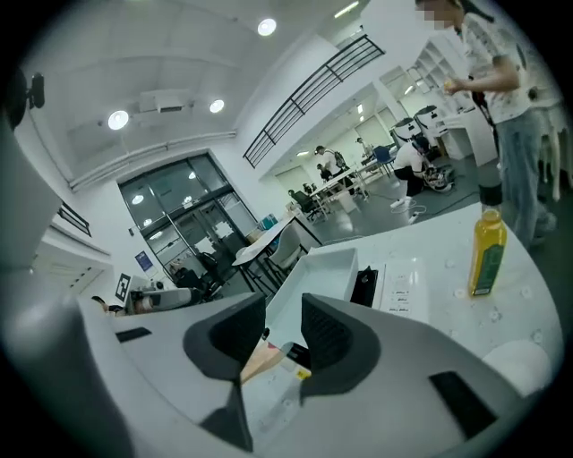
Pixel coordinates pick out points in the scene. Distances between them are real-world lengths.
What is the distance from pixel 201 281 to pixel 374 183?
5212 millimetres

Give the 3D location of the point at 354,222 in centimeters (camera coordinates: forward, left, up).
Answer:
(222.6, -122.5, 10.5)

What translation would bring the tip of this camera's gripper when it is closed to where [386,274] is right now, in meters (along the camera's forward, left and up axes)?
(0.180, -0.262, -0.063)

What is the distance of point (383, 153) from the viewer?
2510 mm

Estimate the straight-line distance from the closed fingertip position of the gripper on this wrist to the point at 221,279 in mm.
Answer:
4250

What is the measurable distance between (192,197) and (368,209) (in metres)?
4.772

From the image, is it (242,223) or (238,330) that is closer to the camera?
(238,330)

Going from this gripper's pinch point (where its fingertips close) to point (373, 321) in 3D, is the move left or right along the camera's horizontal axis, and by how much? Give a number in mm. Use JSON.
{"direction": "right", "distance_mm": 54}

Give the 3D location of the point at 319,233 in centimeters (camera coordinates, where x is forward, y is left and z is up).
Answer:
(278.5, -71.0, -11.9)

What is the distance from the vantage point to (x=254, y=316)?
79mm

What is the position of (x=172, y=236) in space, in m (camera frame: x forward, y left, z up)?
(3.118, 3.123, -0.232)

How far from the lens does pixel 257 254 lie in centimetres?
147.3

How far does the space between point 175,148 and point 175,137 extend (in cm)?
35.0

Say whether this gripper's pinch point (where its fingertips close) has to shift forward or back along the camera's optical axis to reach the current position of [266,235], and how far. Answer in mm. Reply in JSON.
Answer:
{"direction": "forward", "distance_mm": 1995}

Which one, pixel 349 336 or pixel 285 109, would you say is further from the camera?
pixel 285 109

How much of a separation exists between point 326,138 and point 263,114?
7.421 feet

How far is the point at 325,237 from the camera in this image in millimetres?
2472

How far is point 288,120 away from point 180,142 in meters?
3.510

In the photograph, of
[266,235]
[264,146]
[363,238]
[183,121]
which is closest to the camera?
[363,238]

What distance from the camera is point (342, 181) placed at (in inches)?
120.08

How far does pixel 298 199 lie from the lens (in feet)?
11.440

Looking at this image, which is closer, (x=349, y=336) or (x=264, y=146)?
(x=349, y=336)

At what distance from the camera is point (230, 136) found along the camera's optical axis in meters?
4.623

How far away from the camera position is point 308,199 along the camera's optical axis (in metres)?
3.381

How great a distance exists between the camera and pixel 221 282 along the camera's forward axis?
11.790ft

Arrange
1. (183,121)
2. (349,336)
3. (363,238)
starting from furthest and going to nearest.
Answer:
(183,121), (363,238), (349,336)

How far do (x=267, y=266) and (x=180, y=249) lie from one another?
3144mm
